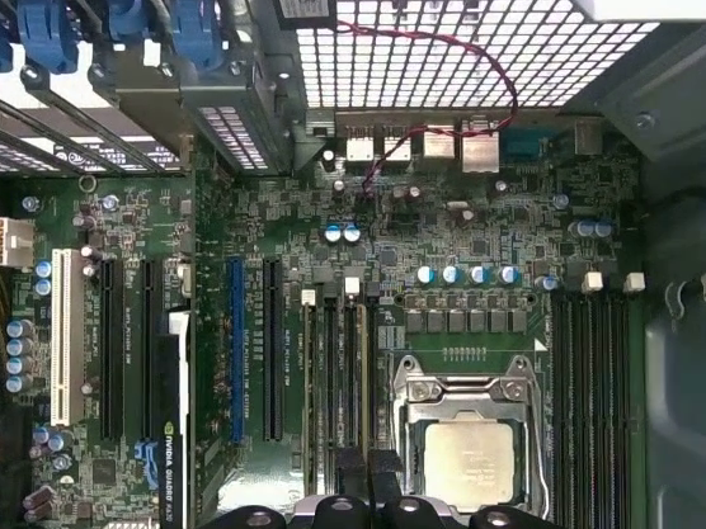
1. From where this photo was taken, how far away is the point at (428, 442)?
24.3 cm.
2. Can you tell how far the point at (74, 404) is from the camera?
23.6 cm.
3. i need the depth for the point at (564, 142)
24.8 cm.
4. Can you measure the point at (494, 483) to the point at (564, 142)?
16.9 cm.
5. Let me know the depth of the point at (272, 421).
24.5 cm.
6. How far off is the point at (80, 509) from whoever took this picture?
24.2 cm.
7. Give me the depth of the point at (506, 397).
24.8 cm.
